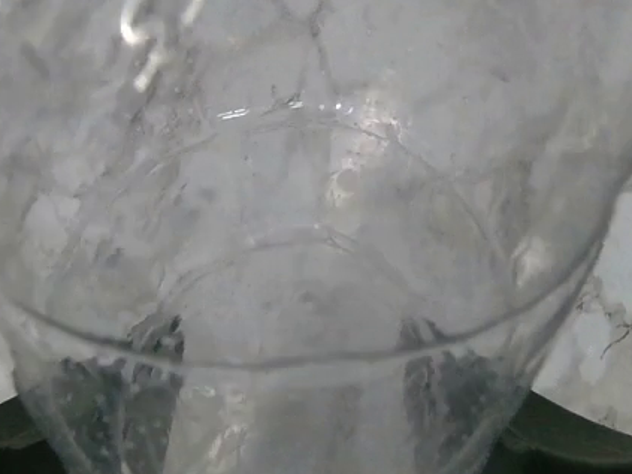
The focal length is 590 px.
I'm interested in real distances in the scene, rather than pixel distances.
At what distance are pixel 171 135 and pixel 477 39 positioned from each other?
5.68 inches

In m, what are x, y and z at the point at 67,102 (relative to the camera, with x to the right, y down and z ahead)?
(-0.112, -0.061, 0.266)

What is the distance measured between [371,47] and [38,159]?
0.158 m

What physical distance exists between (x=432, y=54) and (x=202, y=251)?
13.5cm

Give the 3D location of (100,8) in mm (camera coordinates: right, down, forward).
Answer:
(-102, -108, 279)

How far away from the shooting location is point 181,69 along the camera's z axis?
269 millimetres

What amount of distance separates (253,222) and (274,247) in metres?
0.014

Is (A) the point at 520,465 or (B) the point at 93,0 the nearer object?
(A) the point at 520,465

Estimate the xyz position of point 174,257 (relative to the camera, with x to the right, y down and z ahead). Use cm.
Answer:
(-5.9, 0.9, 24.4)

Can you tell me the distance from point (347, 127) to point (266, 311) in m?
0.088

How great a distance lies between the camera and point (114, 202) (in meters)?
0.253

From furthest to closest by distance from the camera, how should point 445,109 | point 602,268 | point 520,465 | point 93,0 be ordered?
point 93,0
point 445,109
point 602,268
point 520,465

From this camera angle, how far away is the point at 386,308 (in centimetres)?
23.8

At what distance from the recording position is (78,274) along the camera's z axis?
0.244 meters

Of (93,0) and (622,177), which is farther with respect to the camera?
(93,0)

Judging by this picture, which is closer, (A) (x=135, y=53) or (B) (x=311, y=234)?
(B) (x=311, y=234)

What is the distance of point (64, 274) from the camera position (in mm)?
245

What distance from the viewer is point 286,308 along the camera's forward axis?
0.771 feet

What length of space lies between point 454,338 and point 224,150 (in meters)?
0.126

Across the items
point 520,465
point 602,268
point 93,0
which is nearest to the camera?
point 520,465

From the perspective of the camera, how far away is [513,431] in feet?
0.249

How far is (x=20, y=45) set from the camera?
0.275 meters

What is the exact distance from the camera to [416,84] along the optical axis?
0.860 feet
